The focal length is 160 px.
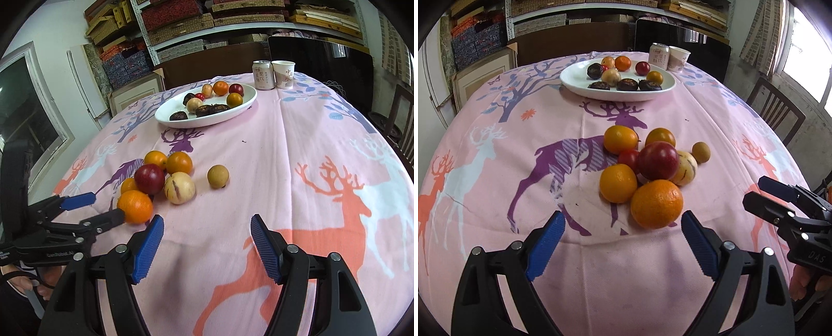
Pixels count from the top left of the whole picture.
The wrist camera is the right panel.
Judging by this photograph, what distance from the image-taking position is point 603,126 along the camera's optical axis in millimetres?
228

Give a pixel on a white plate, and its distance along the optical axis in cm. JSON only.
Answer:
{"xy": [578, 80], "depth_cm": 31.5}

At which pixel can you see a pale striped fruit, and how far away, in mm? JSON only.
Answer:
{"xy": [686, 168], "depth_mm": 158}

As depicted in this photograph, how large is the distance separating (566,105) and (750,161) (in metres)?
0.345

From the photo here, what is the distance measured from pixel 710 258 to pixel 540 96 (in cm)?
36.7

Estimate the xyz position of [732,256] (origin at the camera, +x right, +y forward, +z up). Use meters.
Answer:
(0.055, 0.057, -0.043)

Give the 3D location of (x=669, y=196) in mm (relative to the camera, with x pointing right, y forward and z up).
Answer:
(37, 121, -21)

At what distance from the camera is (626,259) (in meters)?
0.126

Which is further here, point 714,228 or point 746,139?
point 746,139

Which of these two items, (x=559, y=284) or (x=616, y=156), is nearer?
(x=559, y=284)

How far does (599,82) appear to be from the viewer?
0.856ft

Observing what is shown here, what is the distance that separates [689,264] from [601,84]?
0.297 m

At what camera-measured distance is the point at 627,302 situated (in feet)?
0.333

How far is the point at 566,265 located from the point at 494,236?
8.6 centimetres

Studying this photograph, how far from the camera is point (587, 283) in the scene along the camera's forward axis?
0.359 feet

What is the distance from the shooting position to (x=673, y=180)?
165 mm

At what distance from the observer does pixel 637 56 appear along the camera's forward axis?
1.662ft

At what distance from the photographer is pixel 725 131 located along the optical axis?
0.256 meters

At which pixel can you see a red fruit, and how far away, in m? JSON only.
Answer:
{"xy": [658, 160], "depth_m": 0.136}

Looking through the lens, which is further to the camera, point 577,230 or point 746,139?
point 746,139
